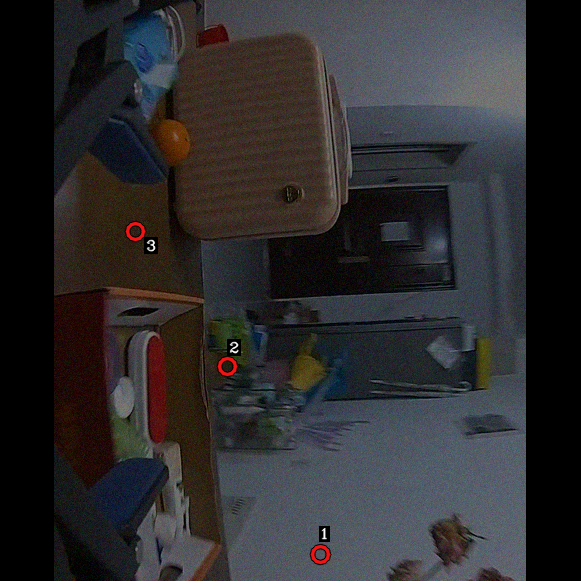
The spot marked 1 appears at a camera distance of 1174 millimetres.
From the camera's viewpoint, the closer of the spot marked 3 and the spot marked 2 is the spot marked 3.
